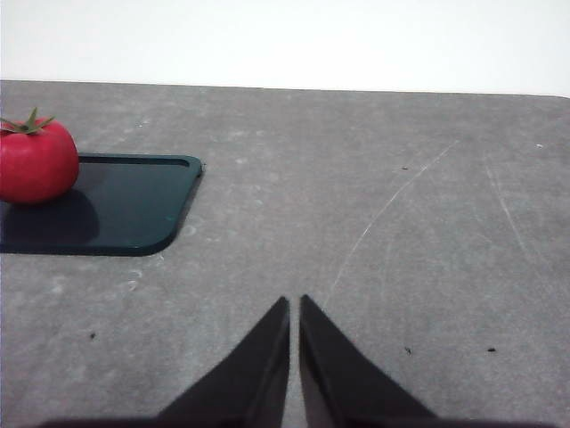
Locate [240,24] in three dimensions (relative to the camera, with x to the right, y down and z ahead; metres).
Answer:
(-0.080, -0.294, 0.630)

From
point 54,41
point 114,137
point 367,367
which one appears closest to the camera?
point 367,367

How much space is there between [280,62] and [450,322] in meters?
0.52

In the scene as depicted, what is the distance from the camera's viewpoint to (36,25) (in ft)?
2.05

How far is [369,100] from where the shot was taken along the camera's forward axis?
2.154 feet

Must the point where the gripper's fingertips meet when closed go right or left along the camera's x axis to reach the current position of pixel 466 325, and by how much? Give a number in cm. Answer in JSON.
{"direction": "right", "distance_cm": 11.5}

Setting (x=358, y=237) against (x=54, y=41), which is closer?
(x=358, y=237)

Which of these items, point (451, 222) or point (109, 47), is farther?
point (109, 47)

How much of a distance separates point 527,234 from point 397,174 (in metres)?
0.14

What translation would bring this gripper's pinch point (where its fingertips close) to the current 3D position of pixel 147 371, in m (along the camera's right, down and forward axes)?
(-0.085, 0.062, 0.111)

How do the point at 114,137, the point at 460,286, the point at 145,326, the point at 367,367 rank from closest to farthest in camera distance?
the point at 367,367
the point at 145,326
the point at 460,286
the point at 114,137

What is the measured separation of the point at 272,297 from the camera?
0.936ft

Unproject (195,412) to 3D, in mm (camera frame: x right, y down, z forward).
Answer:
(-16, 33, 67)

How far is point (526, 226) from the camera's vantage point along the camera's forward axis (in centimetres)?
36.8

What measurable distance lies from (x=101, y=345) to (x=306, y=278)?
143 millimetres

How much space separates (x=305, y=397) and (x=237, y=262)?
0.693 ft

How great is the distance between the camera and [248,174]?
1.429 feet

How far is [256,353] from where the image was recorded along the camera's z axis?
0.285 ft

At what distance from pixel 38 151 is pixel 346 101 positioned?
45.1cm

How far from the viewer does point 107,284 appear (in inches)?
11.42

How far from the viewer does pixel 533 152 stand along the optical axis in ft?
1.66

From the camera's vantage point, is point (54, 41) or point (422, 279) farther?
point (54, 41)

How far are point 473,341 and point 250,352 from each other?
218 millimetres

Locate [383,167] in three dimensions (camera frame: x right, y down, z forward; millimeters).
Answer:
(104, -52, 458)

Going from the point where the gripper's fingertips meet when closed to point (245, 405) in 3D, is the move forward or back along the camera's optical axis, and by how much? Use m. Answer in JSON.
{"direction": "back", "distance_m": 0.054}

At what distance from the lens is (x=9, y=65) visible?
25.79 inches

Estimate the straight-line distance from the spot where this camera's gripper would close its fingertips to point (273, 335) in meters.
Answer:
0.03
